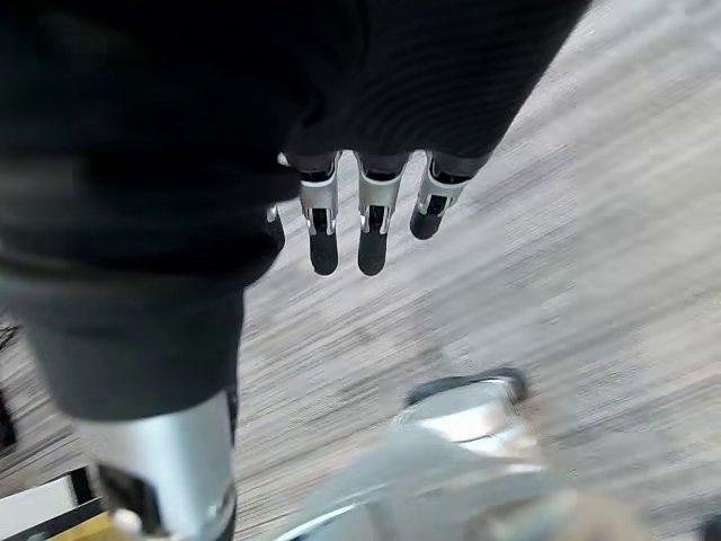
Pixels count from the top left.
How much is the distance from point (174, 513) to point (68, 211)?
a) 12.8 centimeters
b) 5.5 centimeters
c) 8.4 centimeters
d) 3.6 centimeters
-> b)
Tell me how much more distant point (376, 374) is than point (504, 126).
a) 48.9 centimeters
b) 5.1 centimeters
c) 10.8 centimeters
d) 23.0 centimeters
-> a)
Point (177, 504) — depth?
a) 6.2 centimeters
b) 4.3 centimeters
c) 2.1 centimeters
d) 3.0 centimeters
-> a)
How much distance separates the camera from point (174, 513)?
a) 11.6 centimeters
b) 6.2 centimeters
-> b)
